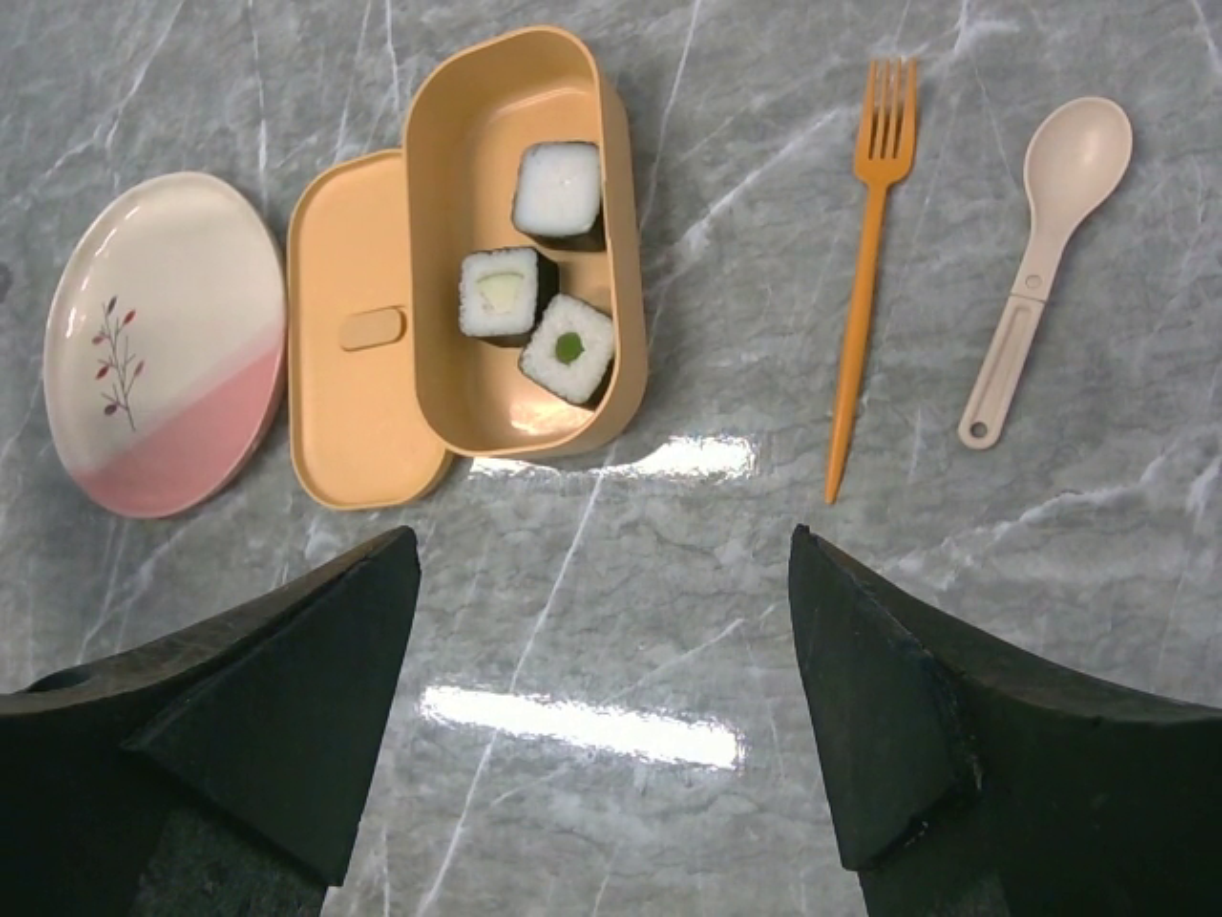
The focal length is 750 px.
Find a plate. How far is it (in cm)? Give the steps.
Location: (163, 352)
Edges: (165, 176), (165, 514)
Apparent span = 514 - 176 = 338 px
Real span ~ 20.7 cm
Depth = focal length * real span / apparent span = 750 * 20.7 / 338 = 45.9 cm
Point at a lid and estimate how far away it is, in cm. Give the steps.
Location: (367, 453)
Edges: (325, 172), (379, 504)
Apparent span = sqrt((379 - 325)**2 + (504 - 172)**2) = 336 px
Real span ~ 18.7 cm
Depth = focal length * real span / apparent span = 750 * 18.7 / 336 = 41.7 cm
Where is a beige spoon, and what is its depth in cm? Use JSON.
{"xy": [1079, 151], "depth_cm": 27.3}
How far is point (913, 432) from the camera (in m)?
0.30
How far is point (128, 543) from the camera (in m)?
0.46
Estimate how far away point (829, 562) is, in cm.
12.0
